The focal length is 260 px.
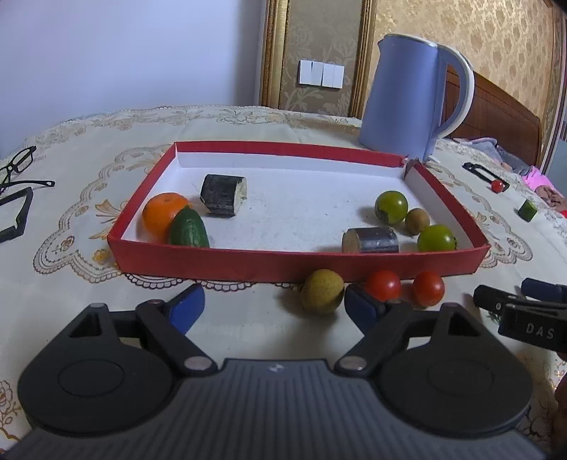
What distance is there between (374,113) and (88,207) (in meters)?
0.46

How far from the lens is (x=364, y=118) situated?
45.2 centimetres

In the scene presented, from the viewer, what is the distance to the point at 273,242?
212mm

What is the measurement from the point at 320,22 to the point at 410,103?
0.61 metres

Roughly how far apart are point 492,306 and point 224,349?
196 mm

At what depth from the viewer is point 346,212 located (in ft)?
0.85

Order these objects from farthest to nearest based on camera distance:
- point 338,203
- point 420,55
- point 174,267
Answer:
point 420,55 → point 338,203 → point 174,267

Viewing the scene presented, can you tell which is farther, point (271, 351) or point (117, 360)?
point (271, 351)

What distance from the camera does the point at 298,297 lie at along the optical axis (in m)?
0.17

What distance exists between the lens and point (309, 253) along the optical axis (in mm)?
159

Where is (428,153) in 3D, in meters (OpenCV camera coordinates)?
(0.276, -0.129, 0.414)

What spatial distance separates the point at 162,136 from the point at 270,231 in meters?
0.31

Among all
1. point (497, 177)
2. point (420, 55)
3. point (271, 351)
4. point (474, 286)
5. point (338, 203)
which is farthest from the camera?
point (497, 177)

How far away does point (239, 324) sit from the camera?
0.493 ft

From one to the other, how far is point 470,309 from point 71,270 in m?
0.32

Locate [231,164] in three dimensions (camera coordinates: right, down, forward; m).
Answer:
(-0.055, -0.073, 0.313)

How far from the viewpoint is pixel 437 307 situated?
0.17m

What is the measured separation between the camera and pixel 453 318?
79 mm

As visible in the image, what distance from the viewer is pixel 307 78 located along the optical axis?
32.26 inches

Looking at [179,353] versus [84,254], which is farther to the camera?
[84,254]

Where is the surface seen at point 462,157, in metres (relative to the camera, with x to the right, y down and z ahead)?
(0.473, -0.169, 0.535)

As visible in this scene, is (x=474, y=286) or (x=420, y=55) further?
(x=420, y=55)

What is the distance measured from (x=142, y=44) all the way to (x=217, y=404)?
1022mm
